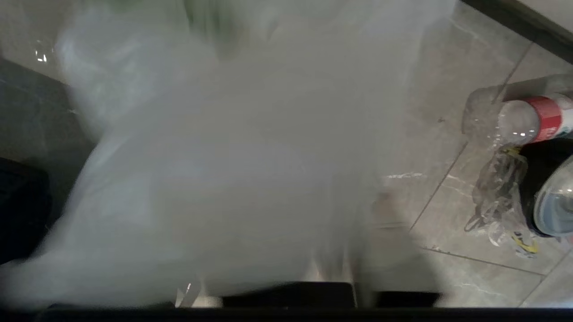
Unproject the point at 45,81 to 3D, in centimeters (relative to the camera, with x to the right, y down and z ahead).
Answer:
(-25.8, -8.4, 30.5)

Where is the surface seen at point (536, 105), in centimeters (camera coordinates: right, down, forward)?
(34.5, -7.7, 39.9)

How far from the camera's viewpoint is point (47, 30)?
28.8 cm

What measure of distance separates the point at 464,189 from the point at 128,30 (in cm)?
52.6

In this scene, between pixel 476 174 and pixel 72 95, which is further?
pixel 476 174

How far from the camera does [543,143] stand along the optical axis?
43.6 cm

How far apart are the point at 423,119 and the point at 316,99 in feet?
0.638

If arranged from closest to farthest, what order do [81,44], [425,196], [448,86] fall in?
[81,44]
[448,86]
[425,196]

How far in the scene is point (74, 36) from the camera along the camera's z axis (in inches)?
10.73

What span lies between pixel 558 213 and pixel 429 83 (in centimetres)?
30.3

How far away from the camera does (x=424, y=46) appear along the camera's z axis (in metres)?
0.360

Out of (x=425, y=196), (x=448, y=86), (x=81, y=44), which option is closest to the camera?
(x=81, y=44)

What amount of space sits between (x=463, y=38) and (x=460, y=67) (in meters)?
0.036

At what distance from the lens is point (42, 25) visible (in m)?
0.286

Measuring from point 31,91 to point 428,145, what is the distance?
498mm

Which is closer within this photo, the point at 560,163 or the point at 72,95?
the point at 72,95

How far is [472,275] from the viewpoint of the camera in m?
0.619

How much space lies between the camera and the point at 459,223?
1.752 feet

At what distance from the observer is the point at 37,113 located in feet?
1.034

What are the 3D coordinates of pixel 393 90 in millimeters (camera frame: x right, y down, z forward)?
(126, -84, 348)

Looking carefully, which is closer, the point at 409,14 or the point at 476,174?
the point at 409,14

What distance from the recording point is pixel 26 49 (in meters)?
0.291

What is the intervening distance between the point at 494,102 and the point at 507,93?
21 millimetres
